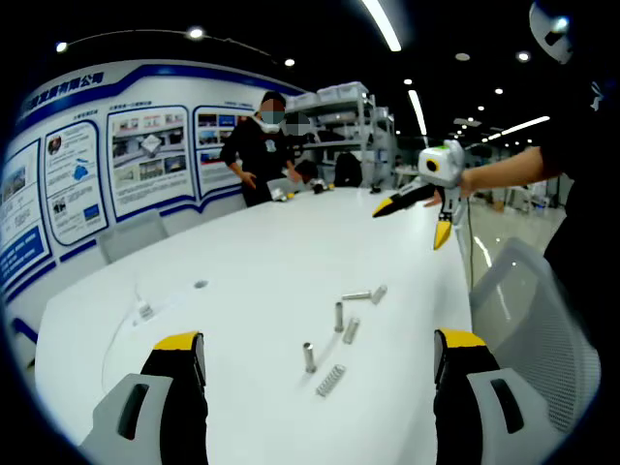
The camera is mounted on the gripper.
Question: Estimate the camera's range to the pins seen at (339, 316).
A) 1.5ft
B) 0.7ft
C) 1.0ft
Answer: C

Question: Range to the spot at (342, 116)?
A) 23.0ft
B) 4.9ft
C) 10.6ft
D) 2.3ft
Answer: C

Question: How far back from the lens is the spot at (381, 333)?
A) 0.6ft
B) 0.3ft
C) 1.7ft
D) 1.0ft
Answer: D

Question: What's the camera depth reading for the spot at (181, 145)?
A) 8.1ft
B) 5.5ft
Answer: B

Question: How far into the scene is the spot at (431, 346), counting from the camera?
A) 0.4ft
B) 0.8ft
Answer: B

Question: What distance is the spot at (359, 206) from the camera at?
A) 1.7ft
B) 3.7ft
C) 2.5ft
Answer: B

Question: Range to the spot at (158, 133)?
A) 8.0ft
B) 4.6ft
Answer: B

